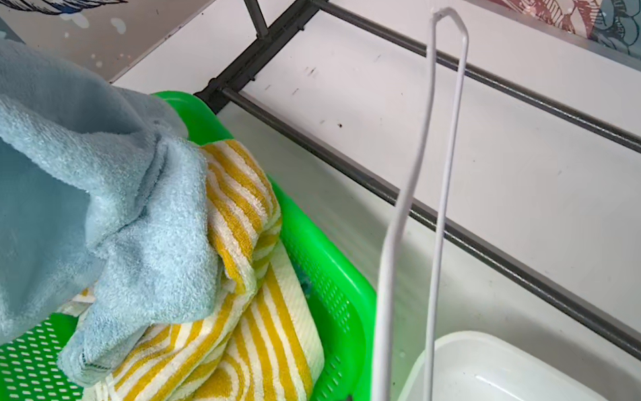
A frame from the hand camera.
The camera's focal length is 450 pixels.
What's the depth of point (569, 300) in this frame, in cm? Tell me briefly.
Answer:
I'd say 38.9 centimetres.
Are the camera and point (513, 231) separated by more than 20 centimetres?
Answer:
yes
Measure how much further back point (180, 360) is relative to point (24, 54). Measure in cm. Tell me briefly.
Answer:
By about 9.0 centimetres.
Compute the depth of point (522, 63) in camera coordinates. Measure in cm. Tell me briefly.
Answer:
Somewhere near 53.3 centimetres.
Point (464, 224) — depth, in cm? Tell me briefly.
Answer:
It's roughly 45.4 centimetres from the lens.
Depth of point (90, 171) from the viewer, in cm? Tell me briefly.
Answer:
The depth is 28.8 centimetres.
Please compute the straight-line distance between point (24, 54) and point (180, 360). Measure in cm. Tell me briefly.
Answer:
22.2 centimetres or so.
